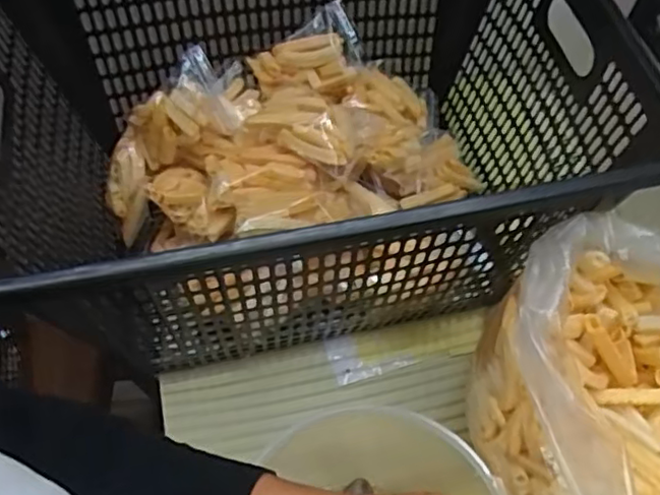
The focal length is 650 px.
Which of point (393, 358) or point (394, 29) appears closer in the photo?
point (393, 358)

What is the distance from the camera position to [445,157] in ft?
2.561

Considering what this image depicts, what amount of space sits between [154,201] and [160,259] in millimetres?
295

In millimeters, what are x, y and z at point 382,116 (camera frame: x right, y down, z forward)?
(65, -157, 779)

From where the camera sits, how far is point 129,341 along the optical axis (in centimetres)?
58.7

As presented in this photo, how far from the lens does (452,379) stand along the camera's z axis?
717 mm

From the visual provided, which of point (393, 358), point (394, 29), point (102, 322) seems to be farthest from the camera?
point (394, 29)

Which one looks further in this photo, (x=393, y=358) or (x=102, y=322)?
(x=393, y=358)

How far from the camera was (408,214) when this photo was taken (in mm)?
450

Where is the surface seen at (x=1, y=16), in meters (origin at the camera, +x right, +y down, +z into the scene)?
(-0.296, -0.209, 0.605)

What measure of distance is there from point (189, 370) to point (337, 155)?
0.285m

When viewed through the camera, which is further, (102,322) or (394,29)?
(394,29)

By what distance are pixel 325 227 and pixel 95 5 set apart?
0.424 metres

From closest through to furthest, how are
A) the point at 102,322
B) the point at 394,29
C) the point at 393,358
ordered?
the point at 102,322, the point at 393,358, the point at 394,29

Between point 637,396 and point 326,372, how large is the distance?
326 mm

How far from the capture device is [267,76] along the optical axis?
79.3 centimetres

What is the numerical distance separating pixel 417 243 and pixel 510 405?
0.479 feet

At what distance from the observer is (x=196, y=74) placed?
29.38 inches

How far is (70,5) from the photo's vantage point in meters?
0.691

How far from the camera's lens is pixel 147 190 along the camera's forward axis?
707 mm

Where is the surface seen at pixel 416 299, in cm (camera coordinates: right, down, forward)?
(8.7, 5.2, 63.9)

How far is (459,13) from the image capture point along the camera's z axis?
803 millimetres

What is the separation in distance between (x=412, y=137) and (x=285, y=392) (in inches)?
13.07
